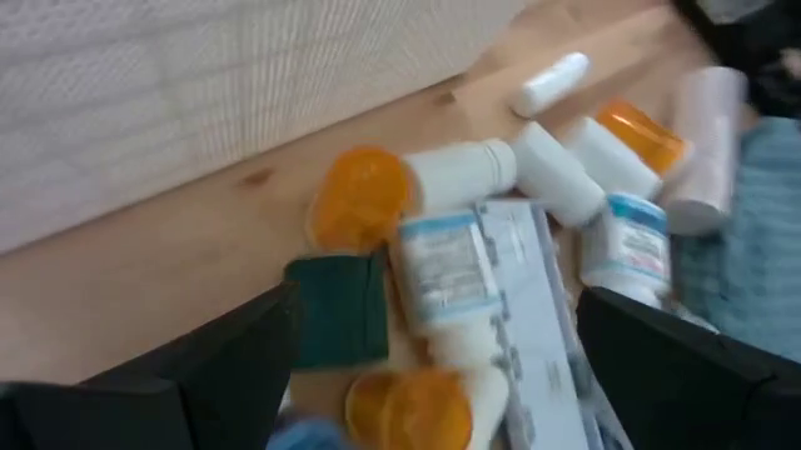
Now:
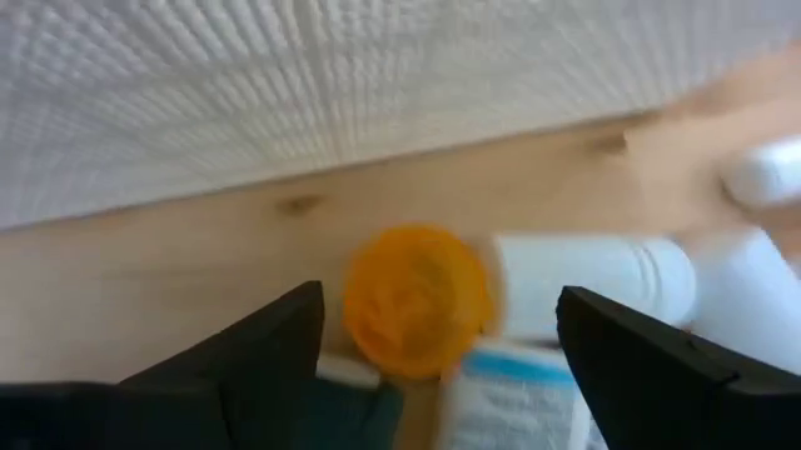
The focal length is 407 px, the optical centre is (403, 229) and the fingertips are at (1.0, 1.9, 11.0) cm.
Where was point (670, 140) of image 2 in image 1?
[477, 90]
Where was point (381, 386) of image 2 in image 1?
[370, 253]
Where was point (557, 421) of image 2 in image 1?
[467, 243]
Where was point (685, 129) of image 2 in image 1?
[482, 82]
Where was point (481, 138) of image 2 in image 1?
[369, 107]
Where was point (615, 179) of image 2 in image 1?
[453, 119]
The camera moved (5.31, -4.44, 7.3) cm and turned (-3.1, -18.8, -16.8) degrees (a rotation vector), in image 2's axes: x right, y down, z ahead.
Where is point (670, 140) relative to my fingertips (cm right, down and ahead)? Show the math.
Match in image 1: (477, 90)
Lens distortion: small
Corrected for the turn = (477, 90) rotated by (3.1, 18.8, 16.8) degrees = (681, 96)
Parallax in y = 96 - 140 = -44 px
Pixels from centre = 96 - 229 = -133 px
Depth = (focal length · move down - pixels from centre · move ahead) / parallax = (407 · (-4.44) - (-133) · 7.3) / (-44) = (-1807.08 - (-970.9)) / (-44) = -836.18 / (-44) = 19.0 cm
Right of the camera ≈ 12.6 cm
Down from the camera ≈ -4.2 cm
Offset = (right, down, depth) - fingertips = (12.6, -4.2, 19.0) - (1.0, 1.9, 11.0) = (11.6, -6.1, 8.0) cm
Between the fingers? no
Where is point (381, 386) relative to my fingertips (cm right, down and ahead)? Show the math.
Match in image 1: (370, 253)
Lens distortion: small
Corrected for the turn = (370, 253) rotated by (3.1, 18.8, 16.8) degrees = (501, 241)
Parallax in y = 241 - 386 = -145 px
Pixels from centre = 241 - 229 = 12 px
Depth = (focal length · move down - pixels from centre · move ahead) / parallax = (407 · (-4.44) - 12 · 7.3) / (-145) = (-1807.08 - 87.6) / (-145) = -1894.68 / (-145) = 13.1 cm
Right of the camera = (x - centre x) · depth / focal length = (381 - 403) · 13.1 / 407 = -0.7 cm
Down from the camera = (y - centre y) · depth / focal length = (386 - 229) · 13.1 / 407 = 5.1 cm
Offset = (right, down, depth) - fingertips = (-0.7, 5.1, 13.1) - (1.0, 1.9, 11.0) = (-1.7, 3.2, 2.1) cm
Between the fingers? no
